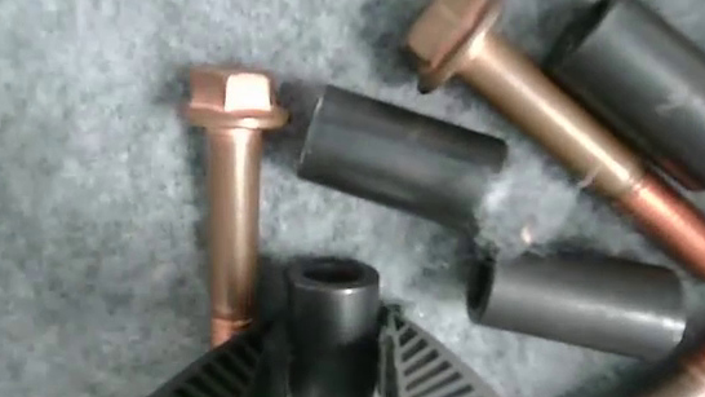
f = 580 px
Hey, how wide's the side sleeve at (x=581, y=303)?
around 17 millimetres
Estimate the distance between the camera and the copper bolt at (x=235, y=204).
around 109 millimetres
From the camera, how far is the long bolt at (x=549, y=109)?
around 98 millimetres
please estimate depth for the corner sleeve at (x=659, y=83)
around 93 millimetres
